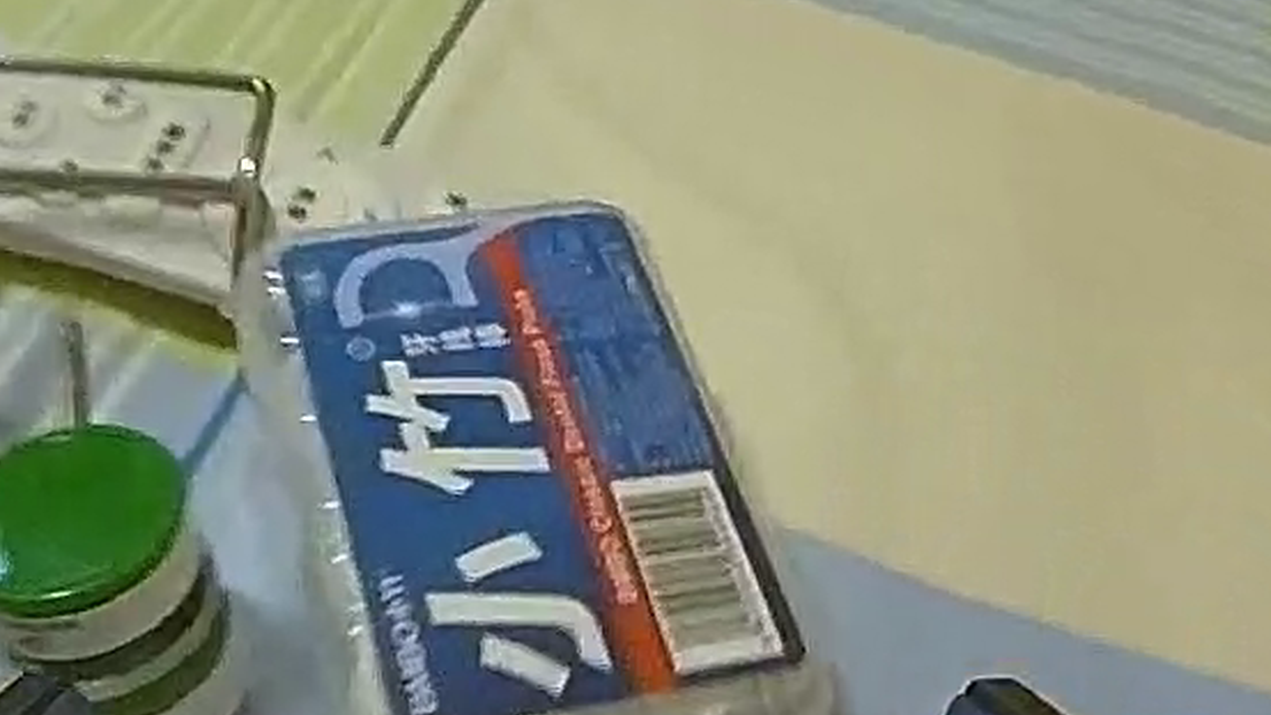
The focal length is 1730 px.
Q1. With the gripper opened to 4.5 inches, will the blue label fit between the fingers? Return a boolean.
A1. true

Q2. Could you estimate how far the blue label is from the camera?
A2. Approximately 8.1 inches.

